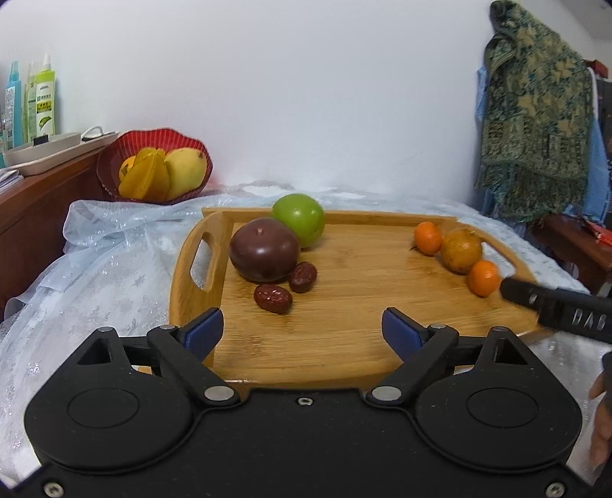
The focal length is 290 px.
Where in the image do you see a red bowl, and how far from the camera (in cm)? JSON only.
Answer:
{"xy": [153, 138], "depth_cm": 49.5}

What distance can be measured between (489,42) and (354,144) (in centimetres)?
52.9

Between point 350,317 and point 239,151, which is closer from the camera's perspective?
point 350,317

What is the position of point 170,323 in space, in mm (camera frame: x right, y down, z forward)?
(-89, 54, 169)

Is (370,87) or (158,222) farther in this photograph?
(370,87)

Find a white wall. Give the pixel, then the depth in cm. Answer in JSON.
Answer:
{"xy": [306, 95], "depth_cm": 57.6}

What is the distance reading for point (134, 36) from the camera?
432mm

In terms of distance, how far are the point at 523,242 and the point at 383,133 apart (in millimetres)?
410

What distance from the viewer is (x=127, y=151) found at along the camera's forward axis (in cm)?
46.2

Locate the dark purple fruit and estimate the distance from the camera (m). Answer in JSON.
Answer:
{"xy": [264, 254], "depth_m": 0.238}

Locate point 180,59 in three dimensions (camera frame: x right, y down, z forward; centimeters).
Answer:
(-27.1, -39.6, 48.9)

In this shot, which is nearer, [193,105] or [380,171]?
[193,105]

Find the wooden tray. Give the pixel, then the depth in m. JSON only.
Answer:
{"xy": [344, 344], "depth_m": 0.199}

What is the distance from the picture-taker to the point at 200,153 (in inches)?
17.02

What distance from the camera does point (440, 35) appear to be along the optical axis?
529 millimetres

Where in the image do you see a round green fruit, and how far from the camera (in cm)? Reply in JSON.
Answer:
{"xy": [298, 219], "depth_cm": 28.8}

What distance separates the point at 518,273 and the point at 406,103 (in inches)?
20.18

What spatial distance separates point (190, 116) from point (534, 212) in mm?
918

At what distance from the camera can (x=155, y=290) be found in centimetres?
23.6

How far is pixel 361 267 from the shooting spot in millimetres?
295

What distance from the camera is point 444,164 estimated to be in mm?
699

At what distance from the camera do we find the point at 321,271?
28.2cm
